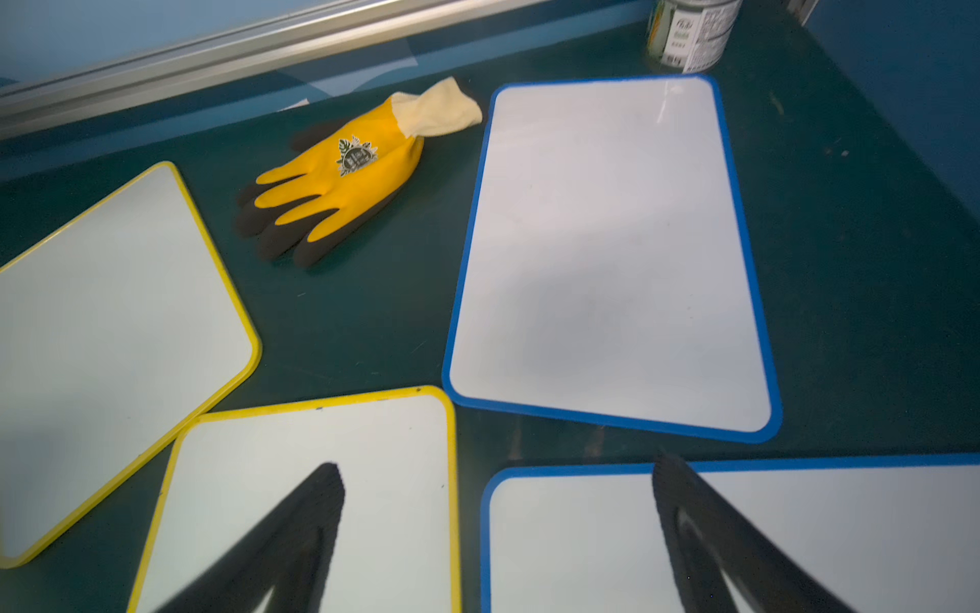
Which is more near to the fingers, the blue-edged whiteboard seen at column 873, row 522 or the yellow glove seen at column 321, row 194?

the blue-edged whiteboard

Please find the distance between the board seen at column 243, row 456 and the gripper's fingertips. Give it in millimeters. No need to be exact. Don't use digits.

two hundred forty-nine millimetres

